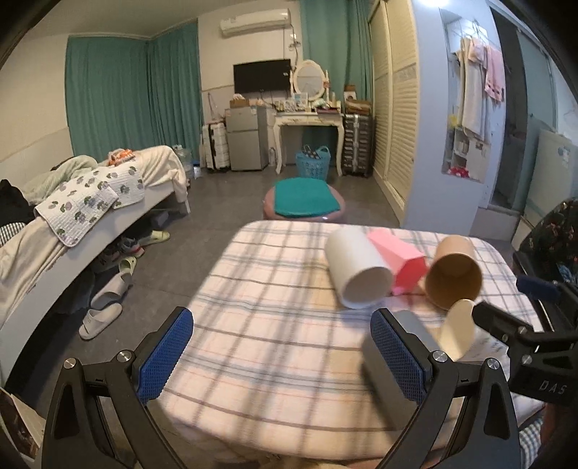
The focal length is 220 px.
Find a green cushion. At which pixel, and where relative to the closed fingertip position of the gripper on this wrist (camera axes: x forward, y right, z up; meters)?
[305,202], offset (0.508, 0.073, 0.165)

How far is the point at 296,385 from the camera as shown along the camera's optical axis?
0.19 m

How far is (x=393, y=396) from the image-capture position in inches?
5.51

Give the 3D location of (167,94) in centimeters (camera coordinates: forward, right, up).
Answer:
(251.9, -176.4, 237.6)

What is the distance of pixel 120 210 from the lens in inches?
39.24

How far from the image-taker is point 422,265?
254mm

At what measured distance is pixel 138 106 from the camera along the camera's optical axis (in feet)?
7.71

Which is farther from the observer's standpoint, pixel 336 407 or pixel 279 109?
pixel 279 109

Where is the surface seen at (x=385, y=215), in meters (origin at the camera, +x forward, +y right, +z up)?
(1.585, 0.812, 0.244)

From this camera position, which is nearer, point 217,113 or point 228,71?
point 228,71

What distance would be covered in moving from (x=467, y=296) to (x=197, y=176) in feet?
9.81

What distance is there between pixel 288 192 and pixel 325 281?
45.7cm

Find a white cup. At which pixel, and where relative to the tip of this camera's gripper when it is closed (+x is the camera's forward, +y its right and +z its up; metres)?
[358,271], offset (0.101, 0.085, 0.009)

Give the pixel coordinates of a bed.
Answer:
(90, 202)

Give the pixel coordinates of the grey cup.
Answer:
(408,325)

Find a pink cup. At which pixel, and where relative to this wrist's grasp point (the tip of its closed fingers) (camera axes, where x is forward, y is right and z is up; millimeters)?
[397, 263], offset (123, 148, 14)

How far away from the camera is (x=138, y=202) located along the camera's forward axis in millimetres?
1137

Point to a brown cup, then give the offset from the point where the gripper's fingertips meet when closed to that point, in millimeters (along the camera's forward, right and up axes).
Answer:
[453, 278], offset (148, 281, -16)

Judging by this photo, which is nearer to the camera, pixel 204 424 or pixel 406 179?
pixel 204 424

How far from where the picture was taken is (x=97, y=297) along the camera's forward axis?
32.54 inches

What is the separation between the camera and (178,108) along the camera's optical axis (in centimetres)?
264.6

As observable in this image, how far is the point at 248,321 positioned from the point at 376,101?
8.789ft

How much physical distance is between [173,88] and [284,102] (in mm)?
1821
